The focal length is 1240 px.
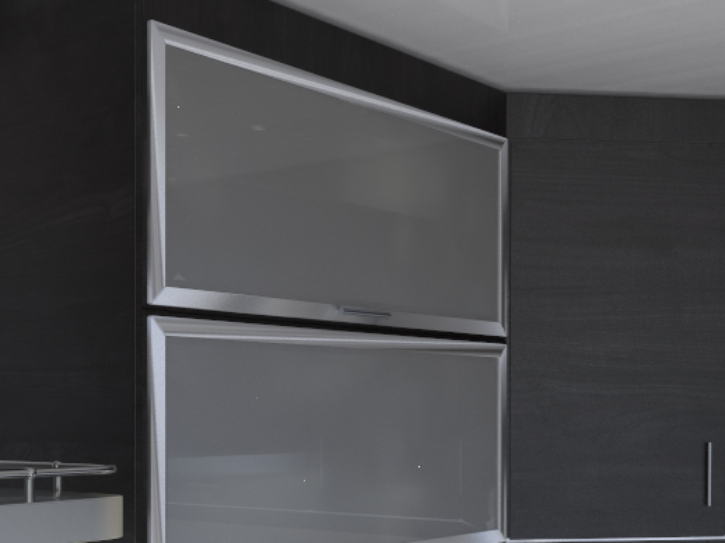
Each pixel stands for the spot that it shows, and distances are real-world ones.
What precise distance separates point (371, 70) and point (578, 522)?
94 centimetres

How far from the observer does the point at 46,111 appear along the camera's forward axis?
70.3 inches

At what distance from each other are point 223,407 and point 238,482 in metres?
0.11

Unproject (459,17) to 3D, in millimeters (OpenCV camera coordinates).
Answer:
(155, -399, 2012)

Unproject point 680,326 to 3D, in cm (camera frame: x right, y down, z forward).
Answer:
(62, 11, 241)

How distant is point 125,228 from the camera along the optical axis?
65.6 inches

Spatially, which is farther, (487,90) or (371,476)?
(487,90)

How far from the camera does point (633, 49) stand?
2.18m

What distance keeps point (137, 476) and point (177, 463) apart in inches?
2.7

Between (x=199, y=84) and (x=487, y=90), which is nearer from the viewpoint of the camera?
(x=199, y=84)

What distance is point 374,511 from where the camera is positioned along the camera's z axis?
201 cm

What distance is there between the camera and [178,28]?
1.74 meters

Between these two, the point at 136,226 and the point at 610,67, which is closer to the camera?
the point at 136,226

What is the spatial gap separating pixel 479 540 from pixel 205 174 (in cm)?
90

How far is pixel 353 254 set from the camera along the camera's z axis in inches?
79.2

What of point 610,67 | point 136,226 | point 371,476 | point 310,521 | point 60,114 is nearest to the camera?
point 136,226

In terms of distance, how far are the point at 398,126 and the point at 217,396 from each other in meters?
0.63

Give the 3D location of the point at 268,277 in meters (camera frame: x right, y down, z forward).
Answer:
(-0.14, 0.01, 1.85)

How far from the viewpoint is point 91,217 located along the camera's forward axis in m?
1.71

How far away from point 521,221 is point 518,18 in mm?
492

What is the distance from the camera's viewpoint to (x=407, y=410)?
82.7 inches

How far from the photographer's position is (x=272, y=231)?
186 cm

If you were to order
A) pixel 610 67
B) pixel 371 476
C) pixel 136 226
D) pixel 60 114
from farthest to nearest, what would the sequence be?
pixel 610 67 > pixel 371 476 > pixel 60 114 > pixel 136 226
